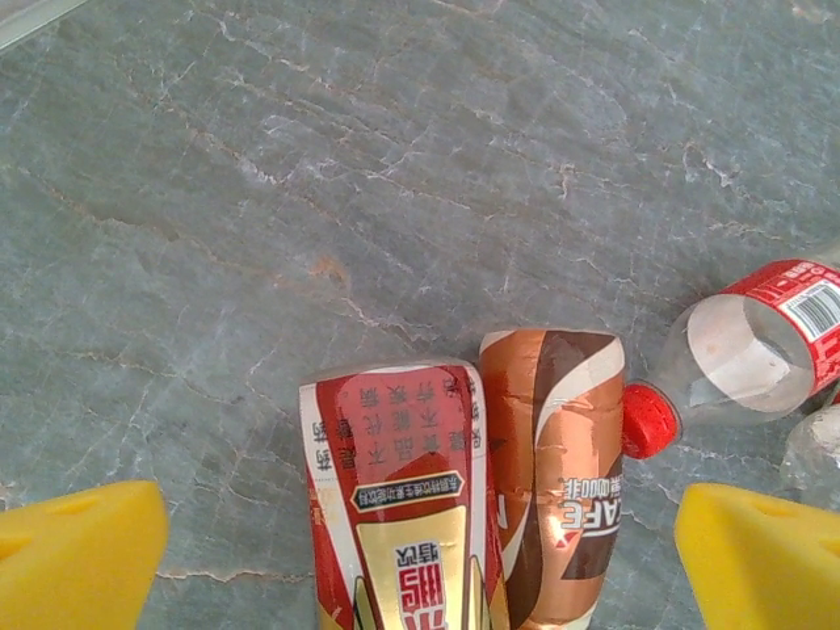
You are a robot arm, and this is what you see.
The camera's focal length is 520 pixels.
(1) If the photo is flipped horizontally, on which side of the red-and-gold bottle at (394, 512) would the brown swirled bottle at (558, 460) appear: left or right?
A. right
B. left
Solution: B
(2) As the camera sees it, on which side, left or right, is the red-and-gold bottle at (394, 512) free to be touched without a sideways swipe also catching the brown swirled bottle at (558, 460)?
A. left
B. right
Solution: A
